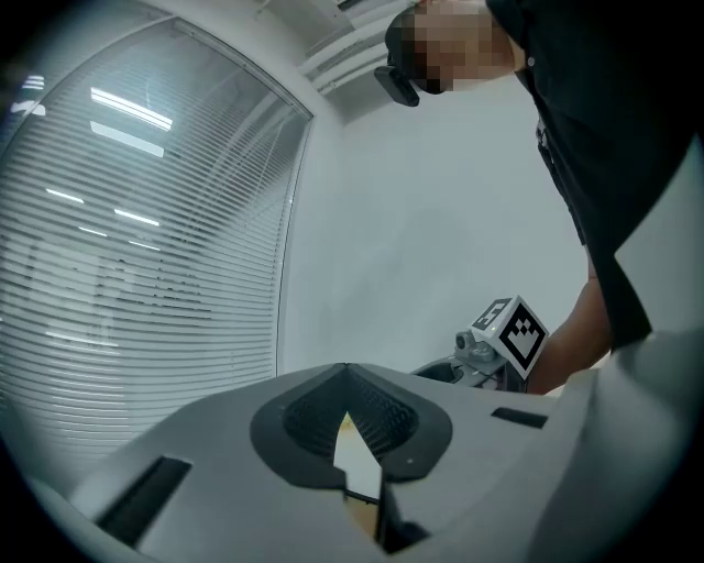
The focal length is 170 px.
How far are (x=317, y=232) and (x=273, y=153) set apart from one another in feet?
1.413

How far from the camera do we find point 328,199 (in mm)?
860

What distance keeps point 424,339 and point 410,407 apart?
52.4 centimetres

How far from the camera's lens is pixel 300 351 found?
0.655 meters

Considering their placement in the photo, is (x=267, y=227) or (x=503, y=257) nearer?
(x=503, y=257)

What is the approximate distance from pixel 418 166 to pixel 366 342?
79.6 centimetres

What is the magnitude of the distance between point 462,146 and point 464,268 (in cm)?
58.4

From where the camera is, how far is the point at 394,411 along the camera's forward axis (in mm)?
65

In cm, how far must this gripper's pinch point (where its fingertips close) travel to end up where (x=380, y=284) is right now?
53.2

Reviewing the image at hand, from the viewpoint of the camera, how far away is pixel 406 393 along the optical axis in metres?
0.068

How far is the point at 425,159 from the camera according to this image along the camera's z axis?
62.2cm

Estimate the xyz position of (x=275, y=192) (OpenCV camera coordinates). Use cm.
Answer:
(-32.3, -38.1, 61.9)

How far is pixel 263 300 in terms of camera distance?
55.8cm

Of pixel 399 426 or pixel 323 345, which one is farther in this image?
pixel 323 345

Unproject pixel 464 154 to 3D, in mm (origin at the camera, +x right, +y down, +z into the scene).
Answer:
(493, -560, 533)

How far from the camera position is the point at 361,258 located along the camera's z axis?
0.696 meters

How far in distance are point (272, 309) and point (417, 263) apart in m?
0.561

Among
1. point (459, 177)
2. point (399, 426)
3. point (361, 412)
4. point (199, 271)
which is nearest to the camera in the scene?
point (399, 426)

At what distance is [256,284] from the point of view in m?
0.542

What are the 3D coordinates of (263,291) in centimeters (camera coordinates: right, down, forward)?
(-32.0, 3.5, 56.0)

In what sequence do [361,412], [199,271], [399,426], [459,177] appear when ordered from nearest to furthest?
1. [399,426]
2. [361,412]
3. [199,271]
4. [459,177]

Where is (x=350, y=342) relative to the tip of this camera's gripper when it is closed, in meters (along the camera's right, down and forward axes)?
(-0.013, 0.189, 0.534)

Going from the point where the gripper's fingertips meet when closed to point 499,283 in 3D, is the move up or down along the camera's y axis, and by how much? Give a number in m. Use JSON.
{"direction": "up", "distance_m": 0.051}

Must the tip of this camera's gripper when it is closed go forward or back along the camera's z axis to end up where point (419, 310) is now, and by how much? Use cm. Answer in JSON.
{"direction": "forward", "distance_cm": 42.8}

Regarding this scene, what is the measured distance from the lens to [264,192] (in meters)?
0.577

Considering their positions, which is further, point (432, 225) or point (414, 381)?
point (432, 225)

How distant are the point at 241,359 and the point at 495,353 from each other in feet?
2.098
